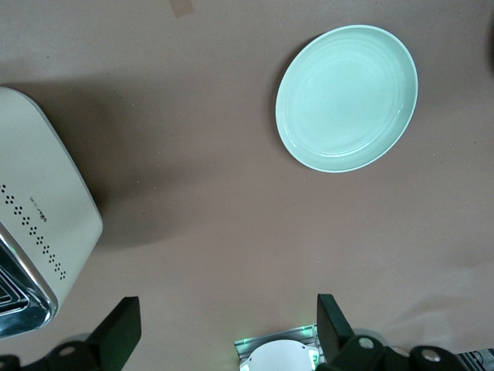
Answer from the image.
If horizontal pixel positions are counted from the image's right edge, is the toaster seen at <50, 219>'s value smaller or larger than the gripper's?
larger
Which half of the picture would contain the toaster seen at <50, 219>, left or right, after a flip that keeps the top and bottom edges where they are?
right
